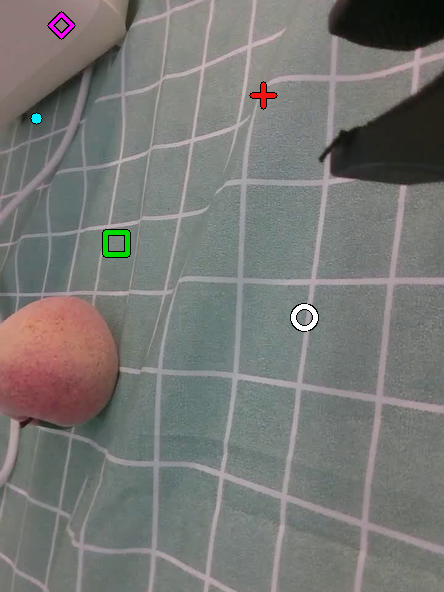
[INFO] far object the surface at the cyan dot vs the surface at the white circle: the surface at the cyan dot
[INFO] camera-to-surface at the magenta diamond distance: 39 centimeters
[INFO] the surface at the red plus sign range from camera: 27 centimeters
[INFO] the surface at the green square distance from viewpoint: 37 centimeters
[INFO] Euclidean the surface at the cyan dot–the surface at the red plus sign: 31 centimeters
